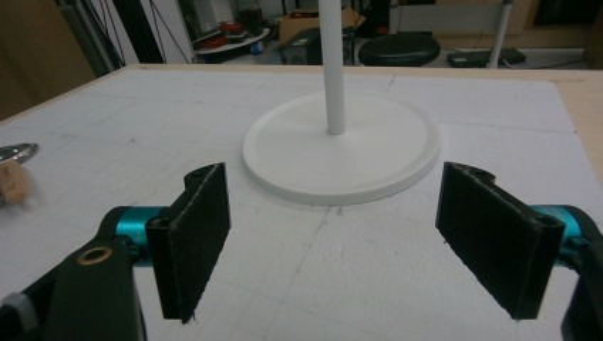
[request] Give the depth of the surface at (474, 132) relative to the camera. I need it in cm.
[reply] 32.2cm.
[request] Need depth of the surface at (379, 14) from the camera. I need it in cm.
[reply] 275.0cm.
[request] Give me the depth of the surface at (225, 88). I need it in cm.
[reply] 51.9cm.
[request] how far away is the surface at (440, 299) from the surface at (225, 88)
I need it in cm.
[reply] 44.9cm.
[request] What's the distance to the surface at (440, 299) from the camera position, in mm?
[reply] 186mm.
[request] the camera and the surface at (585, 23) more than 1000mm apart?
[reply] Yes.
